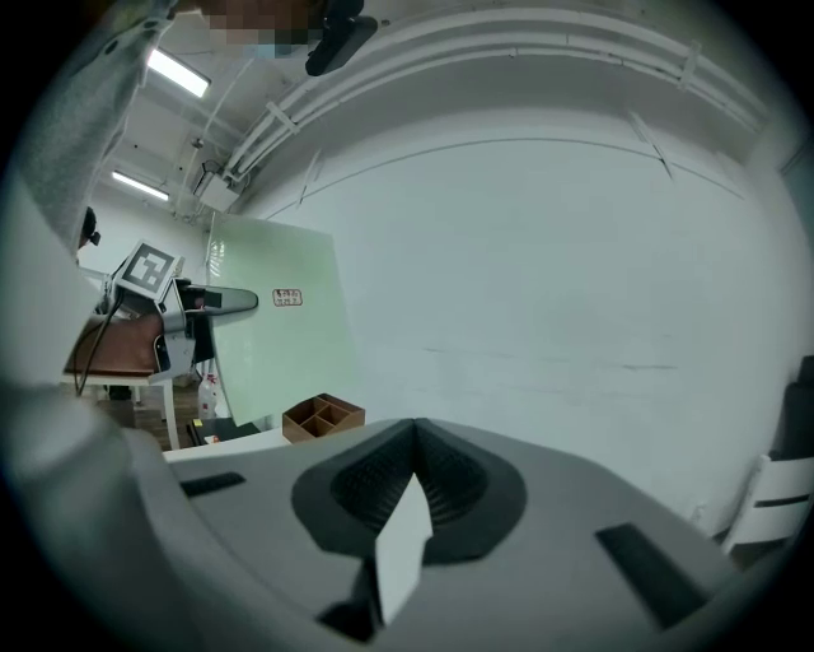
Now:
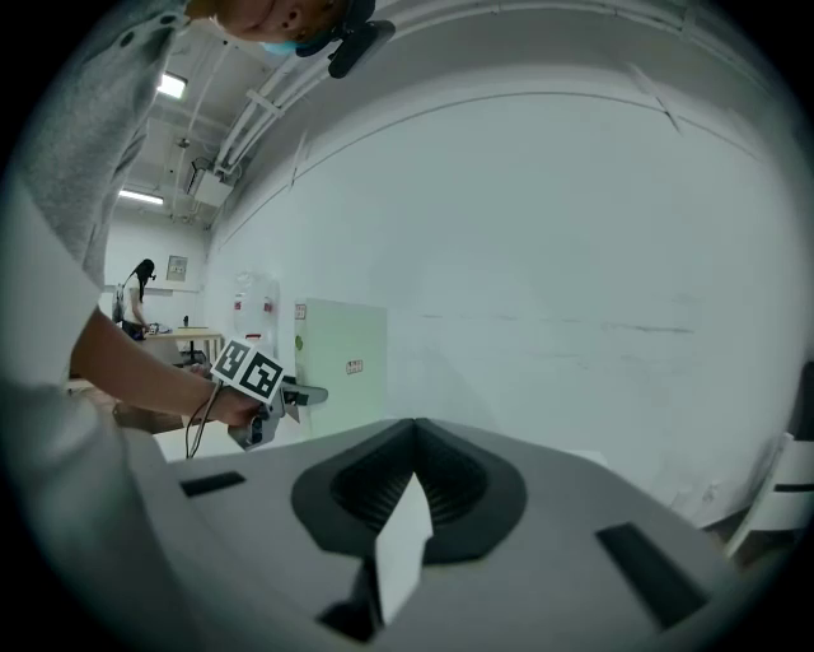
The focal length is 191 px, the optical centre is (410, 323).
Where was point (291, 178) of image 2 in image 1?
[300, 196]
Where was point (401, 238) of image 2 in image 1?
[407, 272]
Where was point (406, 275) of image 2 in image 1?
[410, 308]
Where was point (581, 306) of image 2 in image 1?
[573, 347]
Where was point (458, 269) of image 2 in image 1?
[461, 307]
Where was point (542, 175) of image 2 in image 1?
[543, 221]
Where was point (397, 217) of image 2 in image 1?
[404, 250]
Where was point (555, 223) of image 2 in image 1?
[552, 269]
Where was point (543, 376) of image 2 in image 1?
[536, 411]
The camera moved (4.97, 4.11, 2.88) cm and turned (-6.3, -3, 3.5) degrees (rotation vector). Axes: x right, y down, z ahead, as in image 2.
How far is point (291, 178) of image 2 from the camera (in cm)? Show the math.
In image 1: (300, 196)
Lens distortion: too large to triangulate
Estimated depth ≈ 125.0 cm
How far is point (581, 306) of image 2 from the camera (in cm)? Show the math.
In image 1: (573, 347)
Lens distortion: too large to triangulate
Estimated depth ≈ 47.1 cm
